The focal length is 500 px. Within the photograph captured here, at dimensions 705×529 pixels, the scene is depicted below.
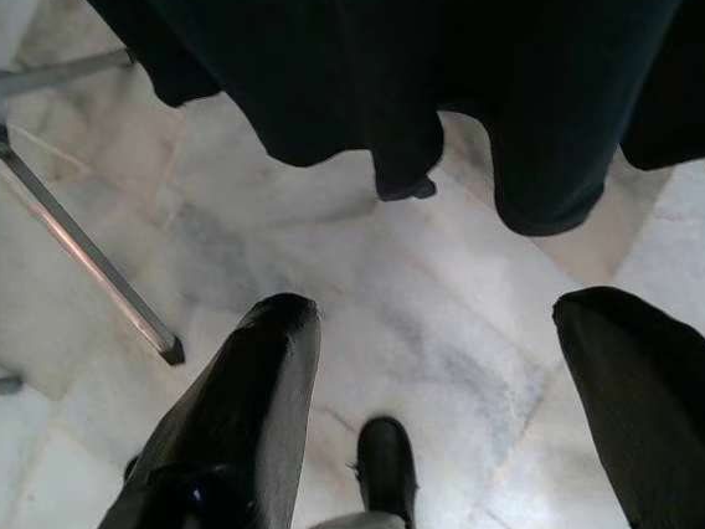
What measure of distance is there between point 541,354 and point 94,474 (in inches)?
24.81

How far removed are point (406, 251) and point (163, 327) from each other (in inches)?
13.43

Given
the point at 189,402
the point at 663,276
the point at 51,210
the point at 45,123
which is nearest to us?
the point at 189,402

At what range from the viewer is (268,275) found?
696 millimetres

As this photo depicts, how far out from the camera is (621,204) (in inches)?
25.55

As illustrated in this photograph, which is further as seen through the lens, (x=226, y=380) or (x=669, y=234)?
(x=669, y=234)

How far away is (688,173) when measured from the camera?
0.643m

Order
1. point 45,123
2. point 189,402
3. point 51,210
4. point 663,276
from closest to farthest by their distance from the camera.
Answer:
point 189,402, point 51,210, point 663,276, point 45,123

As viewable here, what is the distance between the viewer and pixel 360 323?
26.56 inches

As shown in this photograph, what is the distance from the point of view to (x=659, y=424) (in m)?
0.068

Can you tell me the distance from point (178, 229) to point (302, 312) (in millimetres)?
671

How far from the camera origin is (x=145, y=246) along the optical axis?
71.9 centimetres

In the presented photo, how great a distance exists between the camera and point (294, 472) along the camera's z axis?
81mm

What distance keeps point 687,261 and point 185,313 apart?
0.677 meters

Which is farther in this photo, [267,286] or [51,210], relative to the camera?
[267,286]

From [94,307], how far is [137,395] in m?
0.139

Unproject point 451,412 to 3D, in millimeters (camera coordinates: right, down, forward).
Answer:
(129, 193, 651)

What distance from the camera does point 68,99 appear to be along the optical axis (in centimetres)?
76.3

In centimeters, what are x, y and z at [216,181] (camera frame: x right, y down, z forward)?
(-19.2, -11.8, 71.4)

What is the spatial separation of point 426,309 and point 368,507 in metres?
0.254

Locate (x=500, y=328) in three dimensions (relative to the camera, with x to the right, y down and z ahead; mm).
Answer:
(196, 84, 653)

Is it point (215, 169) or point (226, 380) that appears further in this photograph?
point (215, 169)

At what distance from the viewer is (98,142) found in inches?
29.27
